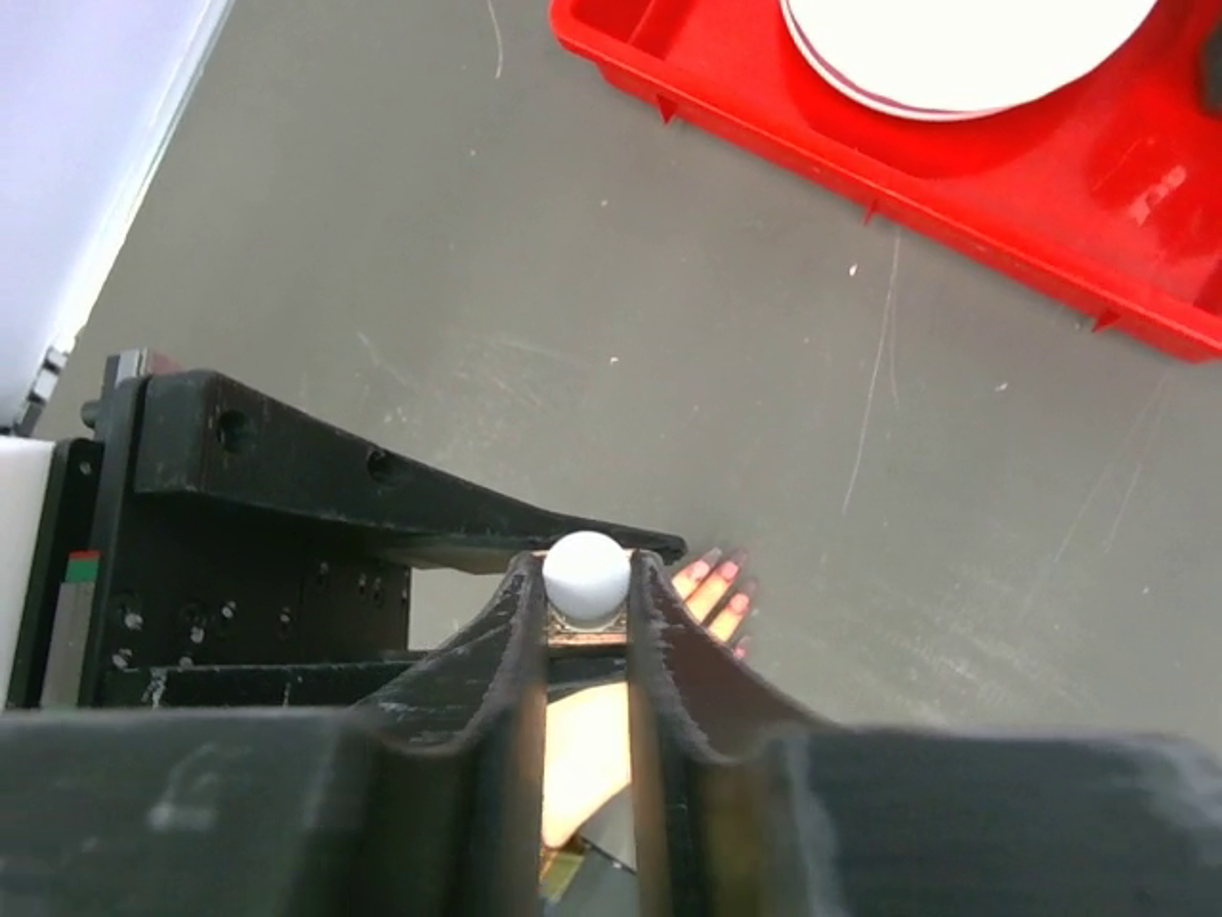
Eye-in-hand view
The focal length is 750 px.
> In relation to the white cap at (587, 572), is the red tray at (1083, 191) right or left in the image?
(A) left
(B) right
(B) right
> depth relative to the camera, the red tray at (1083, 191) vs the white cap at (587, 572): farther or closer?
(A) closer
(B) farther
(B) farther
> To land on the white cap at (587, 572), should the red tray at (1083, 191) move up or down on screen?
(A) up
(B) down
(B) down
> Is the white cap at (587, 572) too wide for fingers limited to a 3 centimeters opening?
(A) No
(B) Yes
(A) No
